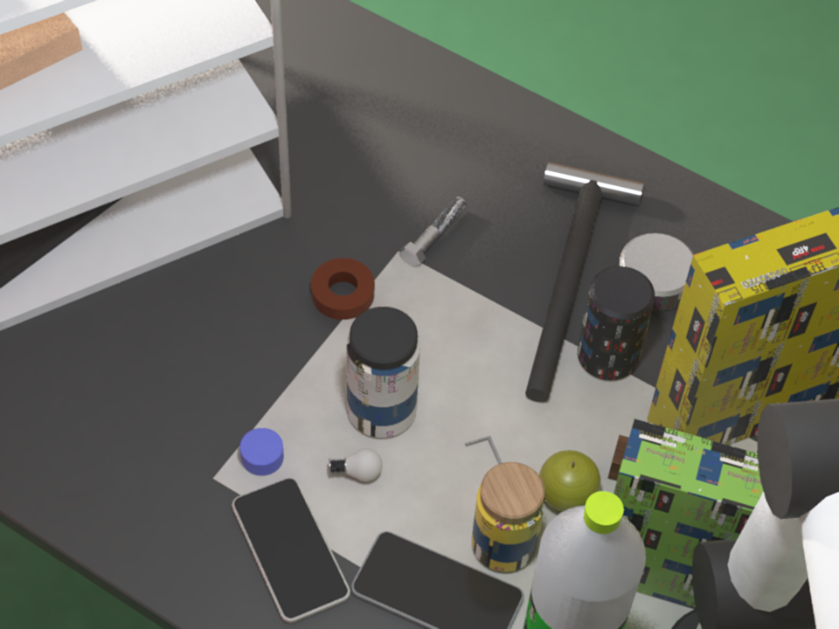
(1) Does the cylinder seen at column 261, row 452 sit beyond the 8.1 ft mark from the camera?
Solution: Nope.
(2) Does the phone seen at column 433, row 587 sit beyond the 10 ft mark from the camera?
Solution: Nope.
(3) Does the jar seen at column 383, row 371 sit beyond the 4 ft mark from the camera?
Solution: Yep.
